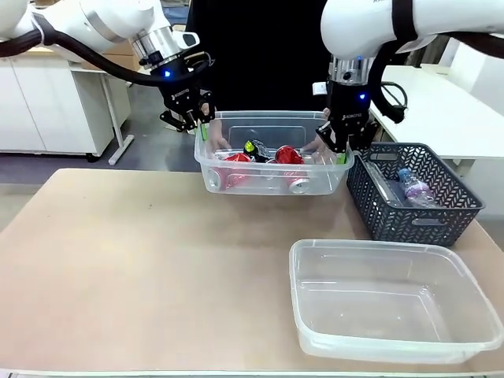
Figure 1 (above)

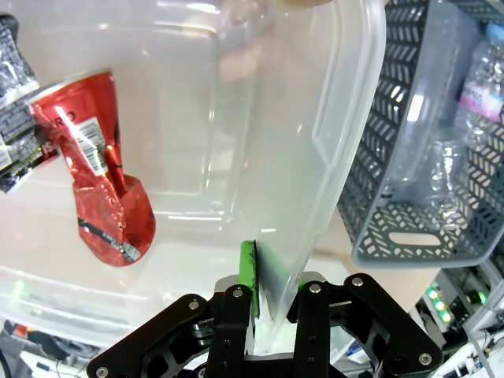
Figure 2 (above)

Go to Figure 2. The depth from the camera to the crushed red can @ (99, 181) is 134 mm.
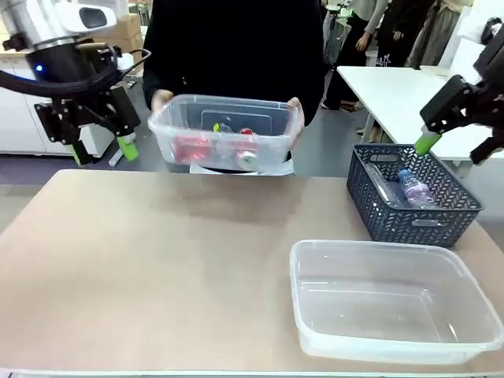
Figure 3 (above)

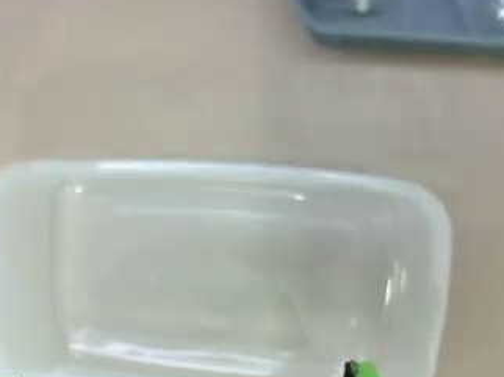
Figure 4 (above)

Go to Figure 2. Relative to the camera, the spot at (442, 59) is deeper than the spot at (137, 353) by 171 mm.
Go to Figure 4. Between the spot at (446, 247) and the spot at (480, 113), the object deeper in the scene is the spot at (480, 113).
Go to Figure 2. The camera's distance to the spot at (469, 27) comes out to 243 mm.
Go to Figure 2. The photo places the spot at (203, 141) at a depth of 230 mm.
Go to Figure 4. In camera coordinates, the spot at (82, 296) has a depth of 476 mm.
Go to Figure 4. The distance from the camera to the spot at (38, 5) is 452 mm.
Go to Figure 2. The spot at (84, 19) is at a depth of 153 mm.
